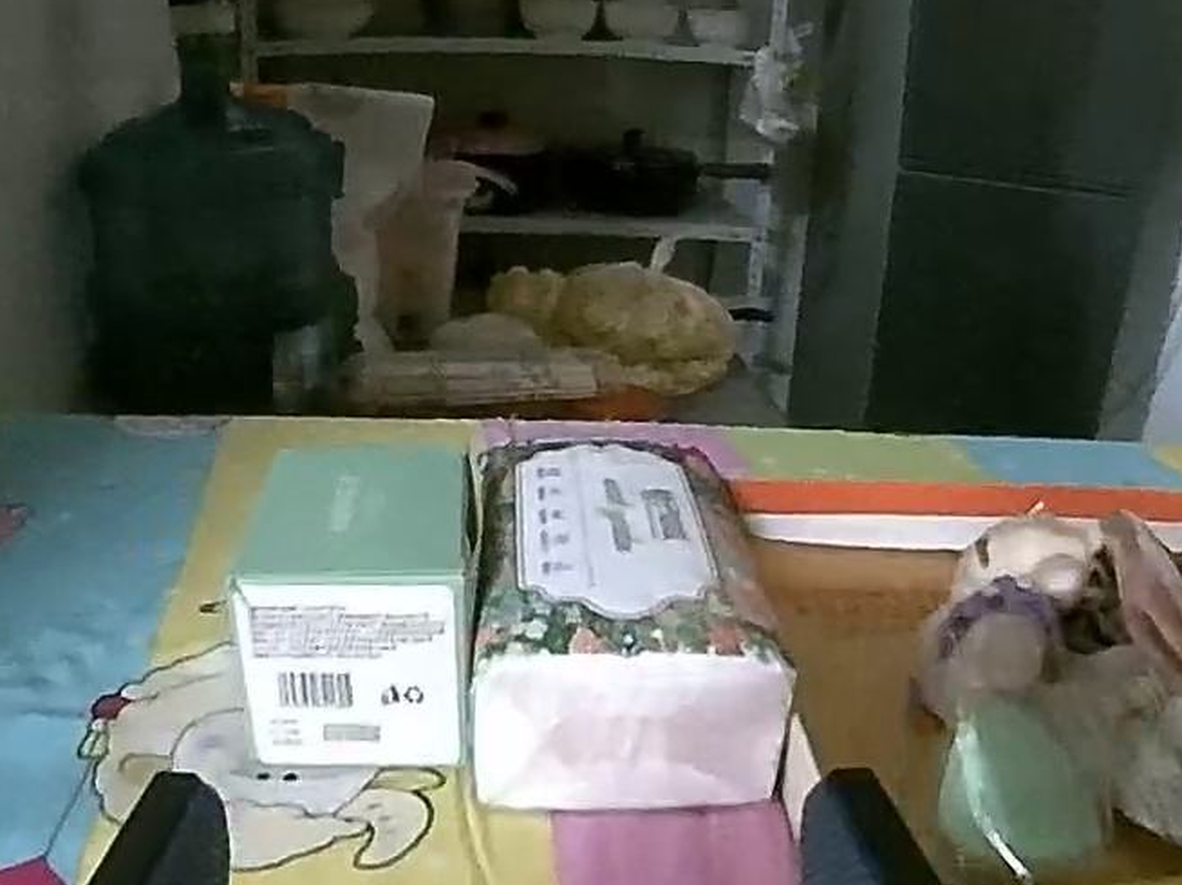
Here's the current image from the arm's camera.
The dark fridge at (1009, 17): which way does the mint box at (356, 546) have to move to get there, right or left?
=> right
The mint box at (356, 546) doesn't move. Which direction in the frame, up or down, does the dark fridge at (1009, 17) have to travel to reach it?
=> down
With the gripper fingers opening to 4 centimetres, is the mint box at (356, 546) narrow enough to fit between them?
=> no
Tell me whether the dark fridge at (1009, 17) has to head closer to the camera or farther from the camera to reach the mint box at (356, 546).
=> closer
